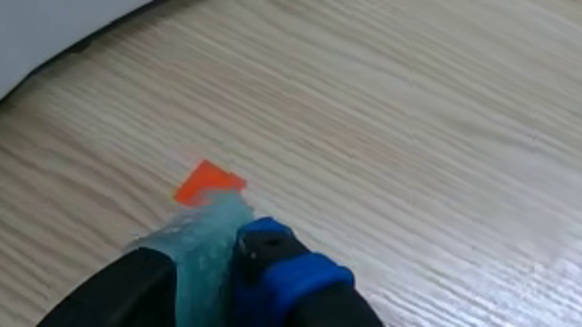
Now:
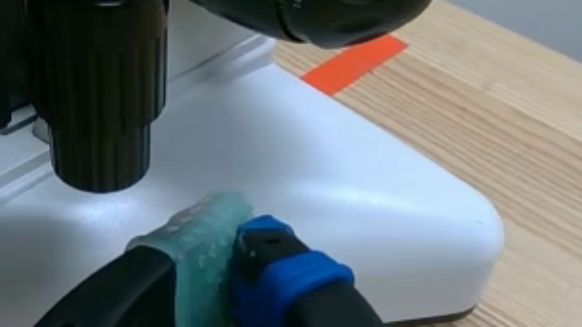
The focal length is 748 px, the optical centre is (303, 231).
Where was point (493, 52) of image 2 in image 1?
out of view
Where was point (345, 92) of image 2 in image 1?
out of view
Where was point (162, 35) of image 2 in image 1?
out of view
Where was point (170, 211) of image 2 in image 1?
out of view
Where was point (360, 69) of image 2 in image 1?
out of view
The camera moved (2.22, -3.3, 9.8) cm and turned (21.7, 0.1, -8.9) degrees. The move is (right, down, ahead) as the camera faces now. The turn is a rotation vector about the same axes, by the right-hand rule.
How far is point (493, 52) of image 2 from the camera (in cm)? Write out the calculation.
Same point in image 1: out of view, so can't triangulate
Depth by eye ~ 40.3 cm
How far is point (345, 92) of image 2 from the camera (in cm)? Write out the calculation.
Same point in image 1: out of view, so can't triangulate
Depth by eye ~ 35.8 cm
